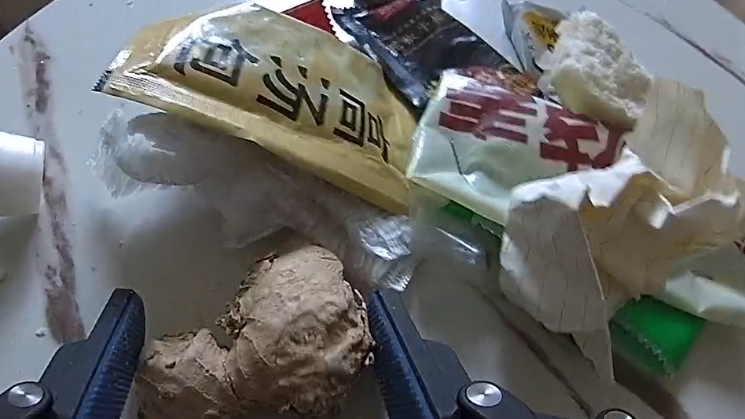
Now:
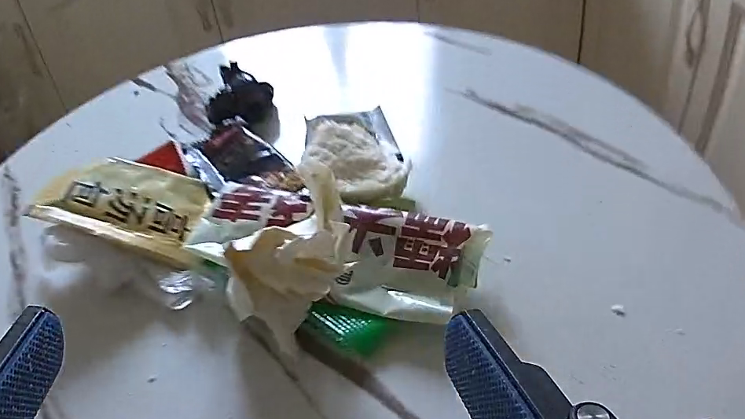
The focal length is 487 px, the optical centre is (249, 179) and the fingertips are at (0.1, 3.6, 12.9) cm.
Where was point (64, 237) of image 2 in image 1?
[167, 138]
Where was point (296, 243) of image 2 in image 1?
[696, 207]
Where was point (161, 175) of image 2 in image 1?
[334, 44]
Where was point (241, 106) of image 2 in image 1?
out of view
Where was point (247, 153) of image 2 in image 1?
[438, 34]
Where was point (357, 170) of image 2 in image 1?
[640, 89]
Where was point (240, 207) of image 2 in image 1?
[488, 115]
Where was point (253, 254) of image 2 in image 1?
[608, 214]
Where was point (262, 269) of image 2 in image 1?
[607, 239]
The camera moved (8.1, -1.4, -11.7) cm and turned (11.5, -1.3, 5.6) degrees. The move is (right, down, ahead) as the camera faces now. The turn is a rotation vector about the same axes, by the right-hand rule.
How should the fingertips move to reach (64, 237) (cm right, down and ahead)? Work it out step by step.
In image 1: (167, 138)
Lens distortion: too large to triangulate
Estimated depth ≈ 25.3 cm
Right of the camera ≈ -10.2 cm
Down from the camera ≈ 3.2 cm
From the fingertips = (right, down, depth) - fingertips = (-10.2, 3.2, 25.3) - (0.1, 3.6, 12.9) = (-10.3, -0.4, 12.4) cm
Is that point where the fingertips would close? no
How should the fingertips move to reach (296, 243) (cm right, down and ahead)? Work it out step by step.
In image 1: (696, 207)
Lens distortion: too large to triangulate
Estimated depth ≈ 18.4 cm
Right of the camera = (x - centre x) × depth / focal length = (296 - 249) × 18.4 / 487 = 1.8 cm
Down from the camera = (y - centre y) × depth / focal length = (243 - 179) × 18.4 / 487 = 2.4 cm
From the fingertips = (right, down, depth) - fingertips = (1.8, 2.4, 18.4) - (0.1, 3.6, 12.9) = (1.7, -1.2, 5.5) cm
Is that point where the fingertips would close? no
